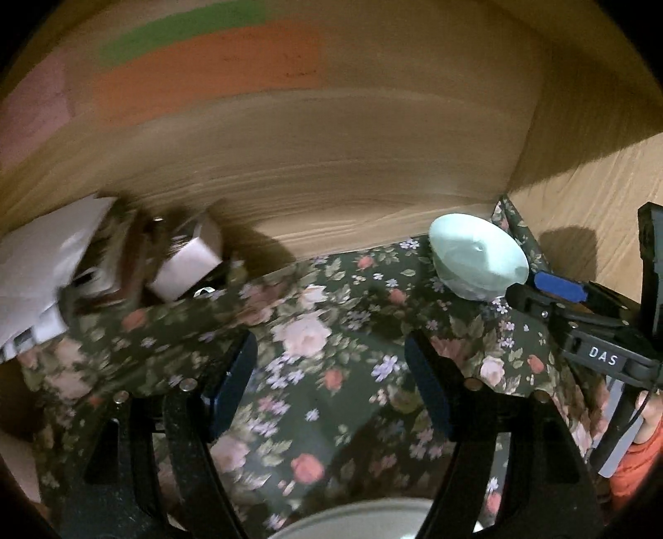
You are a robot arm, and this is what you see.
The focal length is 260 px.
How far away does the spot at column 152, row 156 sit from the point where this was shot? 7.0 in
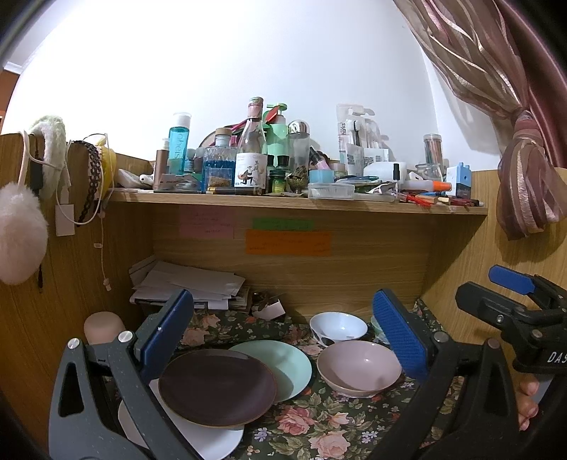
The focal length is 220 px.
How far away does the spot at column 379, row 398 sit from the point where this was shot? 10.5 in
